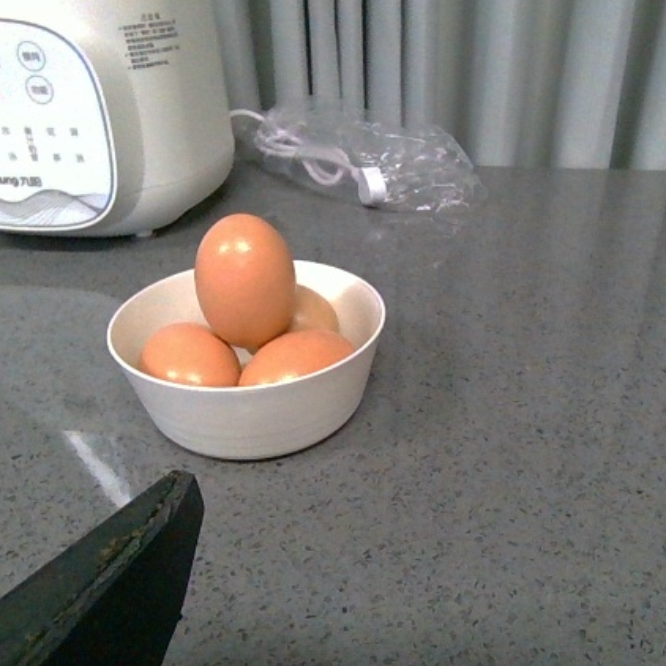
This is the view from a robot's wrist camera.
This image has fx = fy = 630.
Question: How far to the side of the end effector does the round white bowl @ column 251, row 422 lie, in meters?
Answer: 0.063 left

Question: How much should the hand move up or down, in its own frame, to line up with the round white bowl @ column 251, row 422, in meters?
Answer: 0.074 down

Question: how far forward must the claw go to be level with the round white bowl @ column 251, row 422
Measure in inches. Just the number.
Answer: 4.6

